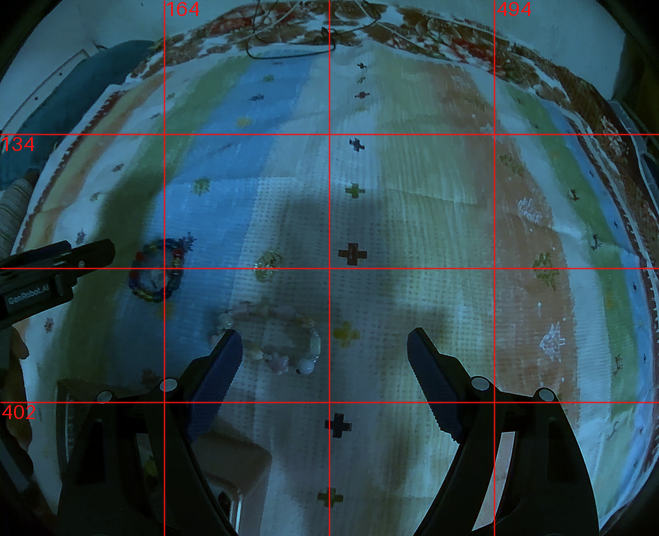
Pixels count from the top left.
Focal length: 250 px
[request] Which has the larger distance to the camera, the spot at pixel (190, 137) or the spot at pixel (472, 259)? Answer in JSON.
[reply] {"estimate": "spot at pixel (190, 137)"}
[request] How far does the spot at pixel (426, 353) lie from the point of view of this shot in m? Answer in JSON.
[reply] {"estimate_m": 0.094}
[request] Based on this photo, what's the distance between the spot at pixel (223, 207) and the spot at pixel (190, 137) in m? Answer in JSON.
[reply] {"estimate_m": 0.147}
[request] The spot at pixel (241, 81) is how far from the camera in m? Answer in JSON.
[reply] {"estimate_m": 0.302}
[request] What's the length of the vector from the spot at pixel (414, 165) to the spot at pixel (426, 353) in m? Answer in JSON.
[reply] {"estimate_m": 0.182}
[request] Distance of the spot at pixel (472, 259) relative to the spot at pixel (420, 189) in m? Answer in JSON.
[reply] {"estimate_m": 0.075}
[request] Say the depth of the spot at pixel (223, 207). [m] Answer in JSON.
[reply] {"estimate_m": 0.201}
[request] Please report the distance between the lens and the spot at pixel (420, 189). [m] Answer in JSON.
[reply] {"estimate_m": 0.202}
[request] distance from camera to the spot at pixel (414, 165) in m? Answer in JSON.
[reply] {"estimate_m": 0.214}
